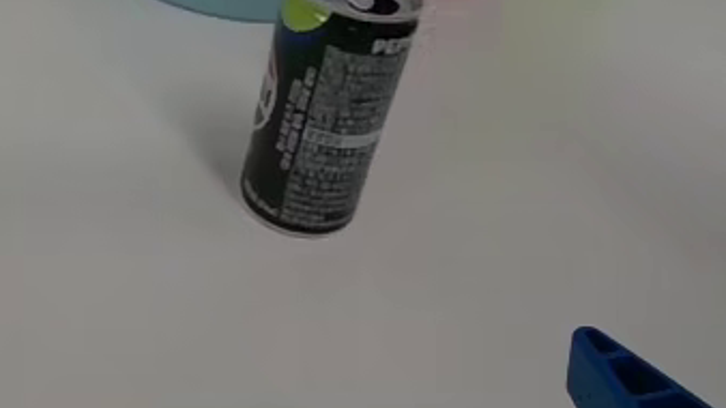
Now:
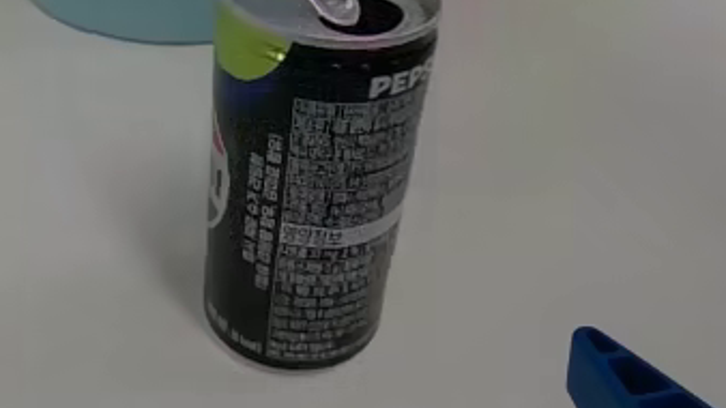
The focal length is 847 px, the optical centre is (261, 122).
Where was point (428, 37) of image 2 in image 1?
[412, 22]
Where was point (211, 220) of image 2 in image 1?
[257, 124]
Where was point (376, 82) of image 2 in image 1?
[377, 43]
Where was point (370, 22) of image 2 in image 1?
[378, 8]
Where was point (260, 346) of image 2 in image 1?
[277, 211]
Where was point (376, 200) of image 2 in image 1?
[366, 120]
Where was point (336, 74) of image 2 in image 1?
[354, 35]
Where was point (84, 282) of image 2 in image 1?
[160, 162]
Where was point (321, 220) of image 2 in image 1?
[330, 127]
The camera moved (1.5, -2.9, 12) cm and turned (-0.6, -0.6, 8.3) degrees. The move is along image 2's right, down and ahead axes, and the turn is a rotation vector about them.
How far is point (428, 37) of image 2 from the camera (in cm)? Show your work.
In image 1: (412, 22)
Lens distortion: small
Without the rotation = (412, 22) rotated by (0.6, 0.6, -8.3) degrees = (405, -9)
Disparity in y = -9 − 37 = -46 px
Pixels from centre = -9 − 122 = -131 px
Depth = (focal length × move down − pixels from centre × move ahead) ÷ disparity = (847 × (-2.9) − (-131) × 12) ÷ (-46) = (-2456.3 − (-1572)) ÷ (-46) = -884.3 ÷ (-46) = 19.2 cm
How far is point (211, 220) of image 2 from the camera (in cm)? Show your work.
In image 1: (257, 124)
Lens distortion: small
Without the rotation = (257, 124) rotated by (0.6, 0.6, -8.3) degrees = (266, 115)
Disparity in y = 115 − 220 = -105 px
Pixels from centre = 115 − 122 = -7 px
Depth = (focal length × move down − pixels from centre × move ahead) ÷ disparity = (847 × (-2.9) − (-7) × 12) ÷ (-105) = (-2456.3 − (-84)) ÷ (-105) = -2372.3 ÷ (-105) = 22.6 cm
